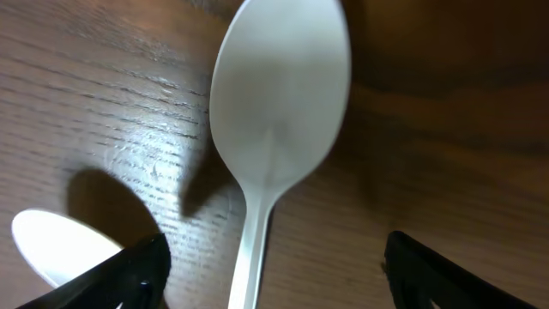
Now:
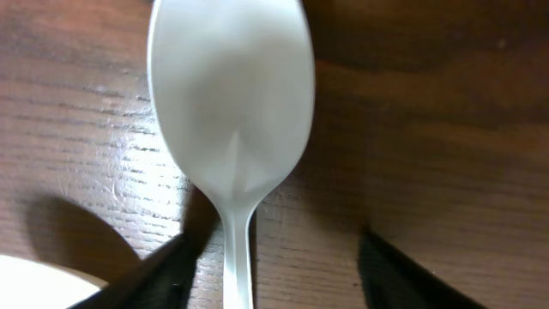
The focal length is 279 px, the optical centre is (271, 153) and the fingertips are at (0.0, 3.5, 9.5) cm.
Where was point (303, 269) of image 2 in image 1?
[305, 260]
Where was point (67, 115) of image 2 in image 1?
[126, 99]
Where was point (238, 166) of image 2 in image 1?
[270, 159]
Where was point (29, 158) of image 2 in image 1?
[84, 132]
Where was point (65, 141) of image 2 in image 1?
[119, 120]
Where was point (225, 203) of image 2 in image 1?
[253, 191]
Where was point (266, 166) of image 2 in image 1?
[294, 161]
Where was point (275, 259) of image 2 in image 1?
[283, 249]
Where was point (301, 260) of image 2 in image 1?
[305, 252]
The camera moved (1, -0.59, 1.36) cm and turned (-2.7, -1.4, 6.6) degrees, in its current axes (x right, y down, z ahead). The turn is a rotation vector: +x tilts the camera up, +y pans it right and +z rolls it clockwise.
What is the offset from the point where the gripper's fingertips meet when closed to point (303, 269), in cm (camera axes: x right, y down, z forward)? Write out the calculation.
Match in image 1: (305, 260)
Lens distortion: small
With the camera's turn undone = (305, 260) rotated by (2.7, 1.4, -6.6) degrees = (323, 241)
Disparity in y = 241 - 269 = -28 px
Pixels from centre = 241 - 153 = 88 px
Depth = (focal length · move down - pixels from centre · move ahead) / disparity = (279 · (-0.59) - 88 · 1.36) / (-28) = (-164.61 - 119.68) / (-28) = -284.29 / (-28) = 10.2 cm
Right of the camera = (x - centre x) · depth / focal length = (303 - 271) · 10.2 / 279 = 1.2 cm
Down from the camera = (y - centre y) · depth / focal length = (269 - 153) · 10.2 / 279 = 4.2 cm
From the fingertips = (right, down, depth) - fingertips = (1.2, 4.2, 10.2) - (0.0, 3.5, 9.5) = (1.2, 0.7, 0.7) cm
Between the fingers? yes
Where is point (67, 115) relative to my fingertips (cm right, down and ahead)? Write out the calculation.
Match in image 1: (126, 99)
Lens distortion: small
With the camera's turn undone = (126, 99) rotated by (2.7, 1.4, -6.6) degrees = (127, 103)
Disparity in x = 127 - 67 = 60 px
Pixels from centre = 127 - 271 = -144 px
Depth = (focal length · move right - pixels from centre · move ahead) / disparity = (279 · 1 - (-144) · 1.36) / 60 = (279 - (-195.84)) / 60 = 474.84 / 60 = 7.9 cm
Right of the camera = (x - centre x) · depth / focal length = (67 - 271) · 7.9 / 279 = -5.8 cm
Down from the camera = (y - centre y) · depth / focal length = (115 - 153) · 7.9 / 279 = -1.1 cm
From the fingertips = (right, down, depth) - fingertips = (-5.8, -1.1, 7.9) - (0.0, 3.5, 9.5) = (-5.8, -4.6, -1.6) cm
Between the fingers? no
